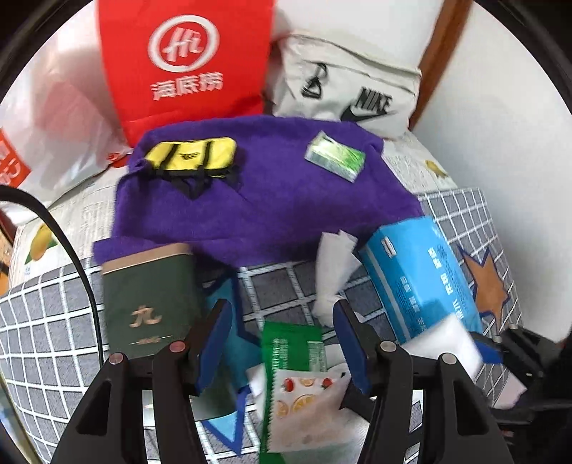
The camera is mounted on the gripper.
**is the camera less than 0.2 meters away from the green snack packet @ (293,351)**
yes

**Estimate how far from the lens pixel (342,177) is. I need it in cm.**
28.4 centimeters

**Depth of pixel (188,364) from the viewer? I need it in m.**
0.067 meters

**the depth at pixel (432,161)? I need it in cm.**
39.5 centimeters

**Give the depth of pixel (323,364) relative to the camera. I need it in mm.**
163 millimeters

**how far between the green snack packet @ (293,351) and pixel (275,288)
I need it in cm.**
6.1 centimeters

